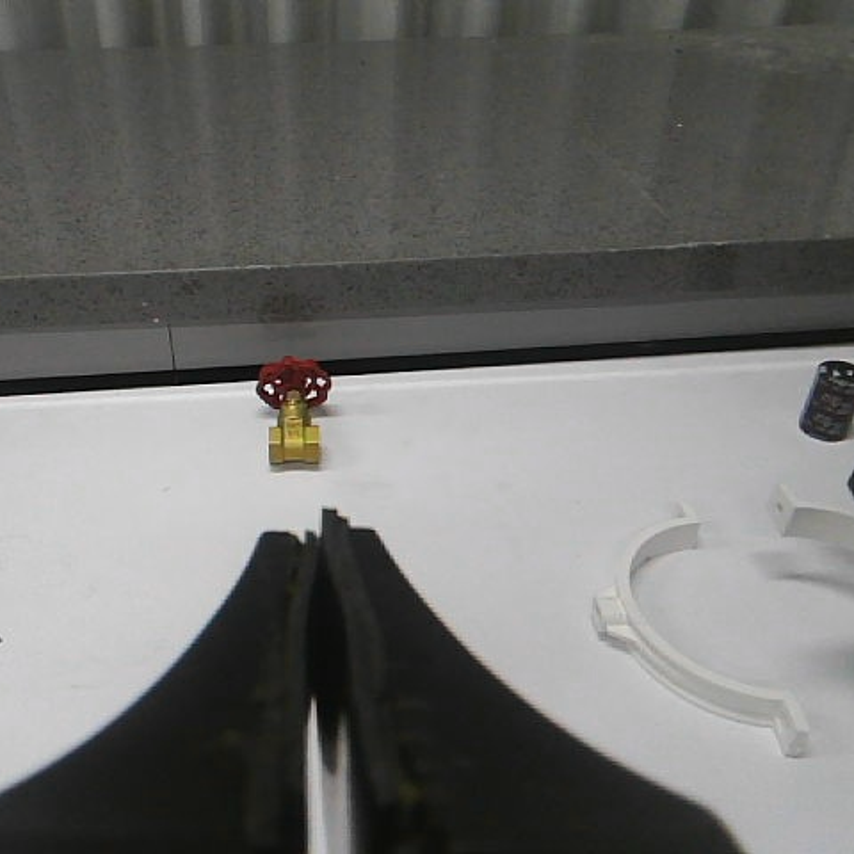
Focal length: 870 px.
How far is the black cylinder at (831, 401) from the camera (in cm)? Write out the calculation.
Real size ≈ 5.3 cm
Edge pixels: (816, 438), (848, 363)
Size in the image = √((848 − 816)² + (438 − 363)²) = 82 px
Distance from the camera = focal length × real size / size in the image = 870 × 5.3 / 82 = 56.2 cm
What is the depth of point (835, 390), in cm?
54.4
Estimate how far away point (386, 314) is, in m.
0.622
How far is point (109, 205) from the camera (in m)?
0.678
